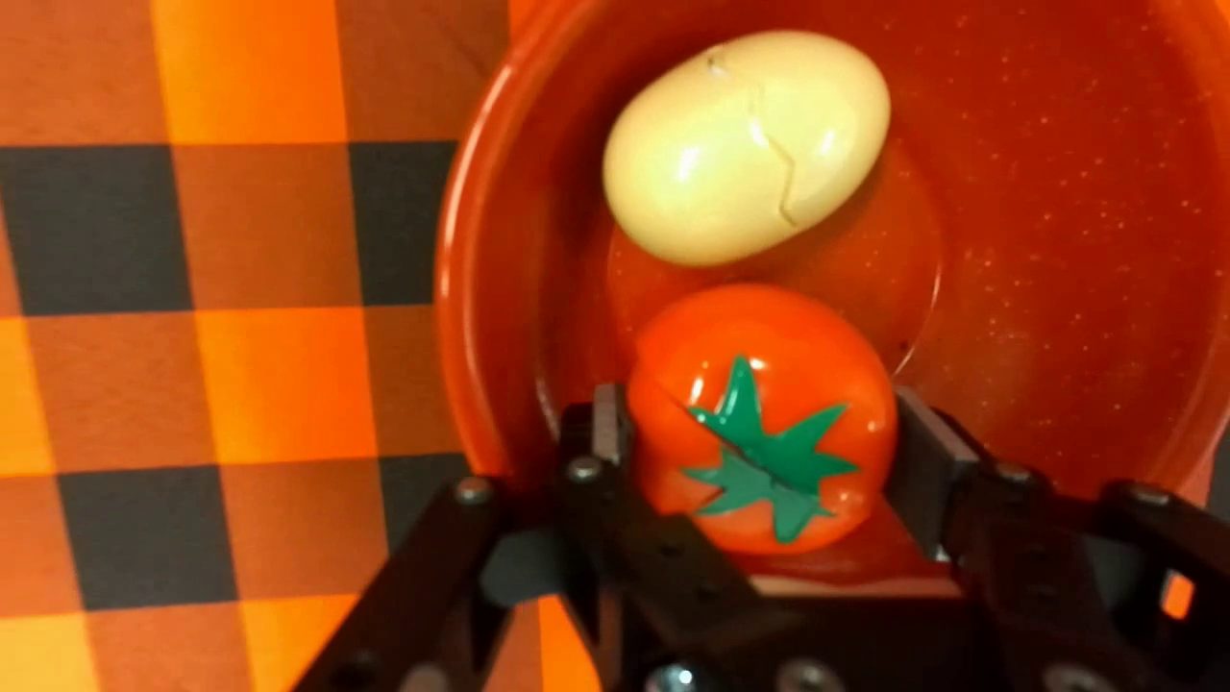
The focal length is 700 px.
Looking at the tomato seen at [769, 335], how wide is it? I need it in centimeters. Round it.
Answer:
Somewhere near 5 centimeters.
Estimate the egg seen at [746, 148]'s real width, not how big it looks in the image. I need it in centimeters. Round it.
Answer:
Best guess: 4 centimeters.
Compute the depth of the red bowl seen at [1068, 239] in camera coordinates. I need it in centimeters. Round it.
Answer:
The red bowl seen at [1068, 239] sits about 16 centimeters away.
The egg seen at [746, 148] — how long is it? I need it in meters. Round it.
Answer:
Estimated 0.06 meters.
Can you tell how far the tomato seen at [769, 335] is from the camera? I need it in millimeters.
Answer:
It's 143 millimeters away.
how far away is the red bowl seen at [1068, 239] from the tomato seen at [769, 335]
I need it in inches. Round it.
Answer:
About 3 inches.
